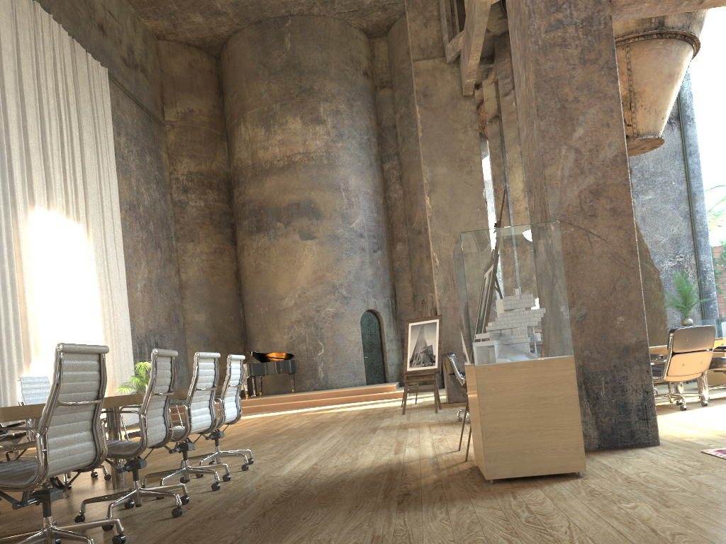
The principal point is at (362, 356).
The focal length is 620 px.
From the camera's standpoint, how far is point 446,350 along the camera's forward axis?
38.1ft

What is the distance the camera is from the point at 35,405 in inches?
114

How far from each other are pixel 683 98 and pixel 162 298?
22.6m

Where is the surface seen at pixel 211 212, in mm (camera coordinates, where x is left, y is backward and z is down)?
(4786, -19702, -4559)

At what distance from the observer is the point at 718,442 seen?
4.44m

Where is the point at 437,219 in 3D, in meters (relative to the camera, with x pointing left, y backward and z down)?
(-1.39, -11.66, -2.55)

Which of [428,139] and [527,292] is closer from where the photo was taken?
[428,139]

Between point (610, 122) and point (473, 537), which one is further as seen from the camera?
point (610, 122)

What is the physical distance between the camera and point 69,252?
12514mm

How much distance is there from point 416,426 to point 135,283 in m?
10.6

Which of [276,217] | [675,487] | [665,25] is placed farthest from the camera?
[276,217]

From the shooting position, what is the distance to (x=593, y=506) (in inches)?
118

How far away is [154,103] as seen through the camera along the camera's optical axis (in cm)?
1842

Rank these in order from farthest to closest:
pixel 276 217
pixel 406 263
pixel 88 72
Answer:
pixel 406 263, pixel 276 217, pixel 88 72

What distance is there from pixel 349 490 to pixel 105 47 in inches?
617

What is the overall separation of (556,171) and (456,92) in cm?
787

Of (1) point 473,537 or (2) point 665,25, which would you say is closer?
(1) point 473,537

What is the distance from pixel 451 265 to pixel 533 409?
816 cm

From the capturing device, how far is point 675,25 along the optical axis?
8364mm

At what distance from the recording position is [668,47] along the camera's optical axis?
27.8 ft

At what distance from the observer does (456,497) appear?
3.50 m

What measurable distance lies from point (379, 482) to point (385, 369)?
15.1 m

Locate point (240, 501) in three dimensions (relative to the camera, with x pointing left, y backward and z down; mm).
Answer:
(790, -4023, 942)
